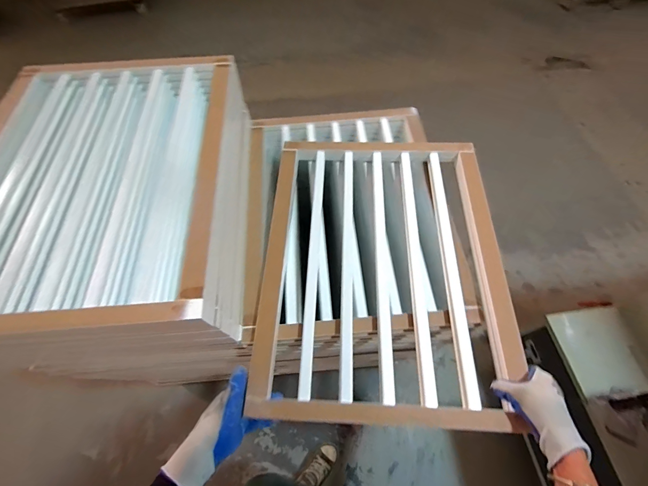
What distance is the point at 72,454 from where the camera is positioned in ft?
4.577

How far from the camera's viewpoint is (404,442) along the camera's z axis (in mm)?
1278

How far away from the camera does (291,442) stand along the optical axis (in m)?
1.332

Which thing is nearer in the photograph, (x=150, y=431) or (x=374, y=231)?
(x=374, y=231)

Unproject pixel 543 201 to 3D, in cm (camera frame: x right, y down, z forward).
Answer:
(160.3, -30.6, 227.2)

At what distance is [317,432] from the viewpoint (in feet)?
4.241

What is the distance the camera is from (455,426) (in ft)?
1.649

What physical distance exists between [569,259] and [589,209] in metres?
0.484

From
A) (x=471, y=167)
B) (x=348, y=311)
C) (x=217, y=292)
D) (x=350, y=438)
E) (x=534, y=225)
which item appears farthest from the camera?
(x=534, y=225)

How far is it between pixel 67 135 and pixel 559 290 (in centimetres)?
197.6

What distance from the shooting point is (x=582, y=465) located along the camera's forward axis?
1.280 feet

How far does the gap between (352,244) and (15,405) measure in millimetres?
1771

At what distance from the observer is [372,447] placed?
1.278m

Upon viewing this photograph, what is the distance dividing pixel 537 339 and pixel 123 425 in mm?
1775

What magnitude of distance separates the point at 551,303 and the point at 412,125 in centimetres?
125.5

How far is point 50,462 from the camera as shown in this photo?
1.380 metres

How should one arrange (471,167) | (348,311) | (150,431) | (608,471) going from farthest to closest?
(150,431) > (608,471) > (471,167) > (348,311)

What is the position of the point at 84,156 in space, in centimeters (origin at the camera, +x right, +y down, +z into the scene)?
(-49.6, -18.0, 64.5)

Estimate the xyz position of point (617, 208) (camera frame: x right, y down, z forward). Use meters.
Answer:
(1.704, -0.200, 1.805)

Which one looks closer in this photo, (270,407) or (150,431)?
(270,407)

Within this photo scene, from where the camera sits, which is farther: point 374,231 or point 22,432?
point 22,432

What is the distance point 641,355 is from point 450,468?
0.767m

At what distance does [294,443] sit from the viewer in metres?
1.327
